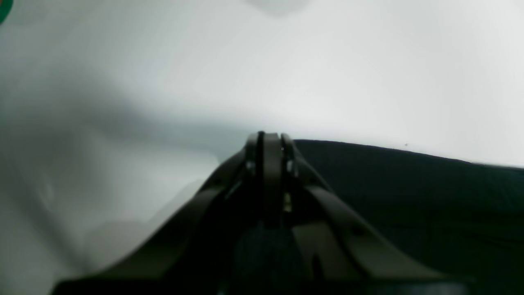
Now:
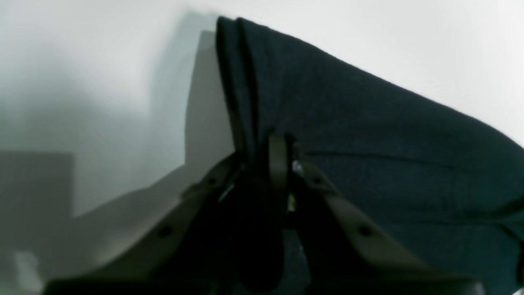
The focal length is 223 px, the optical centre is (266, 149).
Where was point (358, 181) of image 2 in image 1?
[318, 154]
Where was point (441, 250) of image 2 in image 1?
[394, 192]
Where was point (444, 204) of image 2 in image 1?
[388, 161]
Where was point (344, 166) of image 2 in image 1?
[308, 147]
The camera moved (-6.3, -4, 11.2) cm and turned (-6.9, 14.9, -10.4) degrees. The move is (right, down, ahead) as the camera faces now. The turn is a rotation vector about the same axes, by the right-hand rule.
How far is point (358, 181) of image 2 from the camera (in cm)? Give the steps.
Match in image 1: (318, 154)
Lens distortion: small
With the camera's turn undone = (318, 154) rotated by (6.9, -14.9, 10.4) degrees = (260, 131)
Disparity in x = 260 − 358 = -98 px
Pixels from centre = 260 − 266 = -6 px
Depth = (focal length × move right − pixels from centre × move ahead) / disparity = (223 × (-6.3) − (-6) × 11.2) / (-98) = (-1404.9 − (-67.2)) / (-98) = -1337.7 / (-98) = 13.7 cm
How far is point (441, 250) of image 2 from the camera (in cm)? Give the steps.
Match in image 1: (394, 192)
Lens distortion: small
With the camera's turn undone = (394, 192) rotated by (6.9, -14.9, 10.4) degrees = (318, 177)
Disparity in x = 318 − 441 = -123 px
Pixels from centre = 318 − 266 = 52 px
Depth = (focal length × move right − pixels from centre × move ahead) / disparity = (223 × (-6.3) − 52 × 11.2) / (-123) = (-1404.9 − 582.4) / (-123) = -1987.3 / (-123) = 16.2 cm
